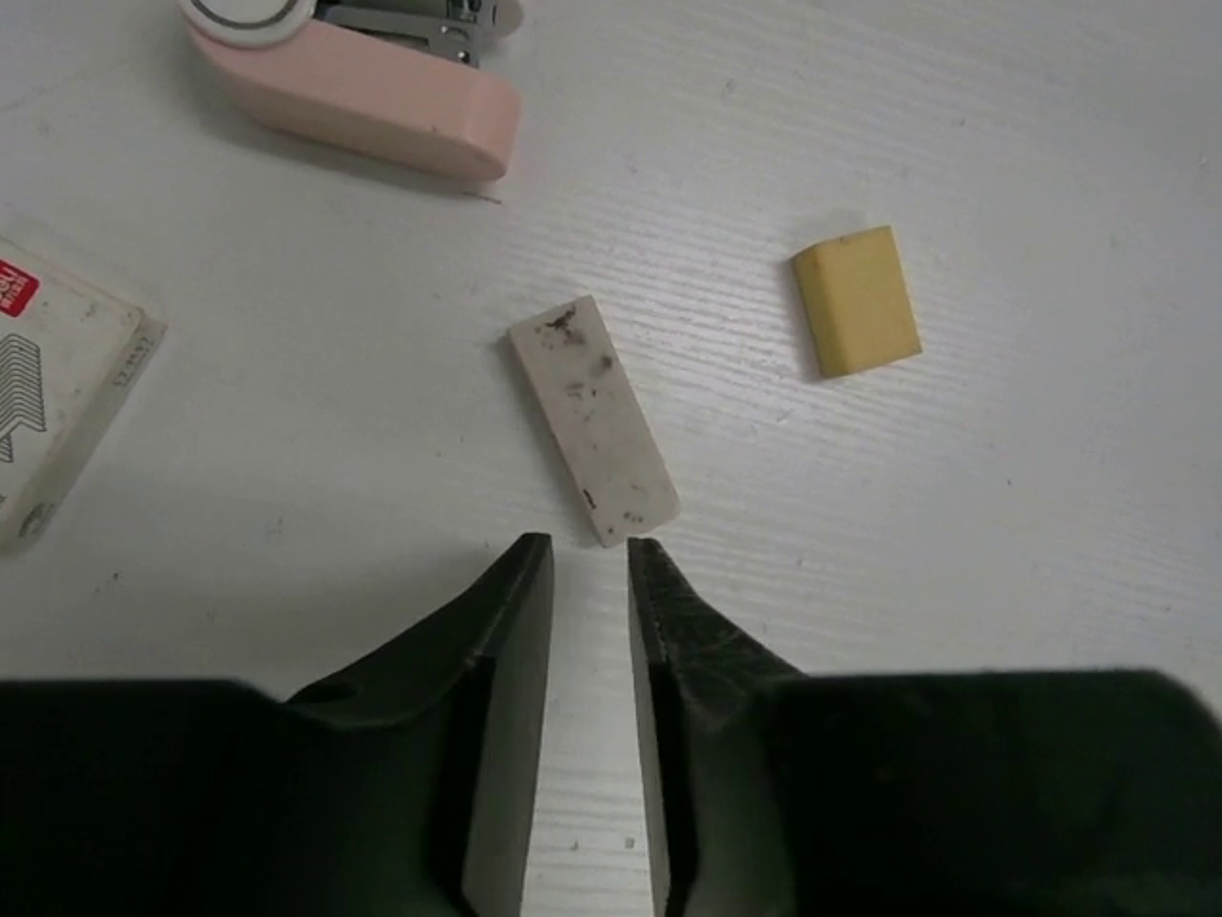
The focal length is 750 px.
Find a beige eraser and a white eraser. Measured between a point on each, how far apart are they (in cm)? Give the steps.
Beige eraser: at (850, 276), depth ≈ 17.7 cm
White eraser: at (566, 352), depth ≈ 16.8 cm
Difference across the image ≈ 7.0 cm
Depth difference = 17.7 − 16.8 = 0.9 cm
Total distance = √(difference across the image² + depth difference²) = √(7.0² + 0.9²) = 7.1 cm
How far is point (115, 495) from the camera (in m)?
0.156
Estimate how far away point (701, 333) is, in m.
0.182
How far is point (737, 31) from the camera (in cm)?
18.2
